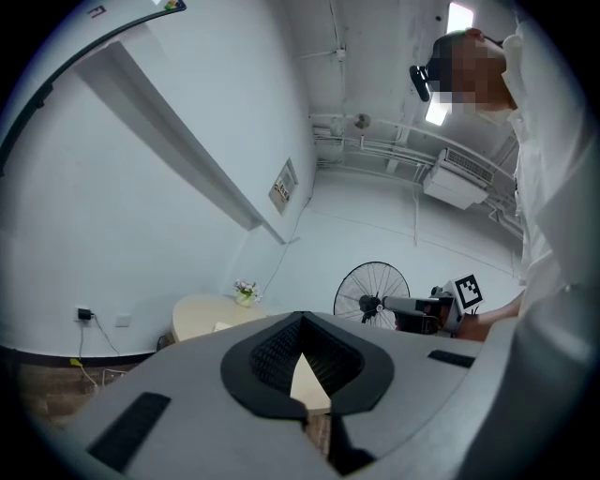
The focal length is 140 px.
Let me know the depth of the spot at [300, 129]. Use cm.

152.2 cm.

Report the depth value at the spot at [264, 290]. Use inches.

75.7 in.

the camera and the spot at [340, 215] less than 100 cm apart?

No.

